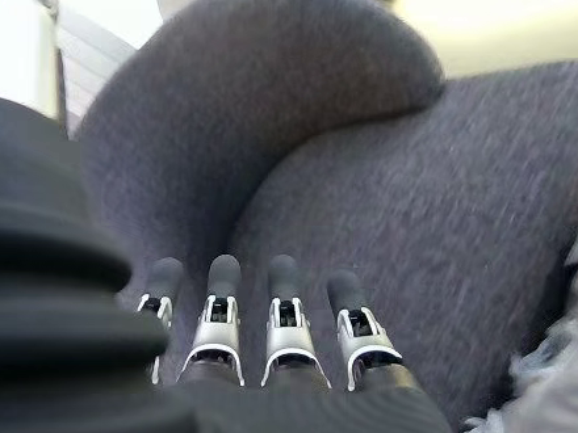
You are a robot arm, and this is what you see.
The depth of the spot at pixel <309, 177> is 0.65 m.
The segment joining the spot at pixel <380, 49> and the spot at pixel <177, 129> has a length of 0.39 m.
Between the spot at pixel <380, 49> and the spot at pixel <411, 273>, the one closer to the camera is the spot at pixel <411, 273>.
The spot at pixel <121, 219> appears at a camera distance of 0.65 m.
